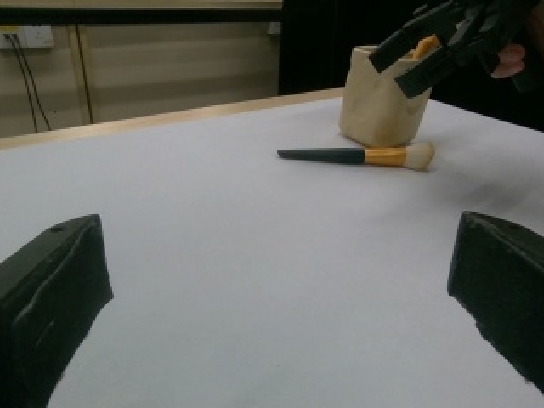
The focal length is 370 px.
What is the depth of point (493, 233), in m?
0.078
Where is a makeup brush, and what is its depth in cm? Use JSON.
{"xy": [412, 157], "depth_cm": 40.8}
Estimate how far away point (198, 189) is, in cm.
35.2
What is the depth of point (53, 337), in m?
0.071
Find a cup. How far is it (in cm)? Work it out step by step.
Pixel: (379, 119)
Opposite edges: (343, 91), (423, 106)
Size in pixels = √((423 - 343)² + (106 - 91)²) = 81 px
Physical size ≈ 9.6 cm
Depth = focal length × physical size / size in pixels = 370 × 9.6 / 81 = 43.9 cm
